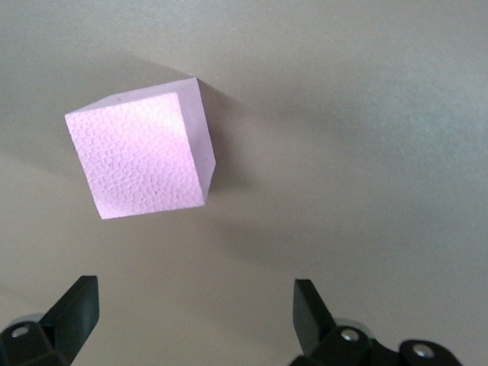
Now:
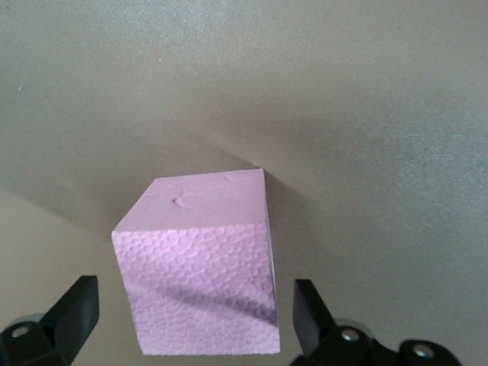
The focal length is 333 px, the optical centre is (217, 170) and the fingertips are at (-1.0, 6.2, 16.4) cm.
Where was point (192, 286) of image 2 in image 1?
[130, 153]
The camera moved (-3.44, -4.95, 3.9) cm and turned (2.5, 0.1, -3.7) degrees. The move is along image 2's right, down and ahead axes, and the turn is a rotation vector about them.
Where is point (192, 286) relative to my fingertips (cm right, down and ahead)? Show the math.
Match in image 1: (130, 153)
Lens distortion: small
Corrected for the turn = (130, 153) rotated by (-2.5, -0.1, 3.7) degrees = (130, 162)
Parallax in y = 162 - 286 = -124 px
Pixels from centre = 162 - 170 = -8 px
Depth = (focal length * move down - pixels from centre * move ahead) / parallax = (333 * (-4.95) - (-8) * 3.9) / (-124) = (-1648.35 - (-31.2)) / (-124) = -1617.15 / (-124) = 13.0 cm
Right of the camera = (x - centre x) * depth / focal length = (192 - 217) * 13.0 / 333 = -1.0 cm
Down from the camera = (y - centre y) * depth / focal length = (286 - 170) * 13.0 / 333 = 4.5 cm
Offset = (right, down, depth) - fingertips = (-1.0, 4.5, 13.0) - (-1.0, 6.2, 16.4) = (0.0, -1.7, -3.4) cm
Would the fingertips close on that exact spot? no
